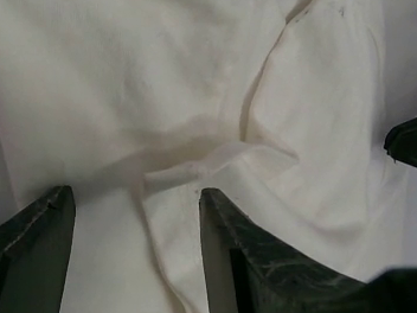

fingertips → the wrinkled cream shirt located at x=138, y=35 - 51 millimeters
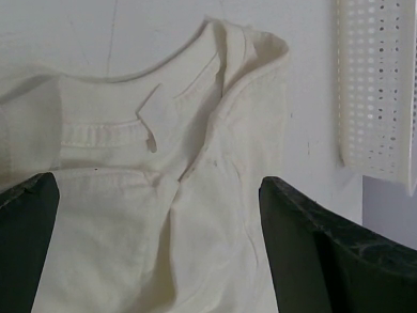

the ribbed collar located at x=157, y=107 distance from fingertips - 68 millimeters
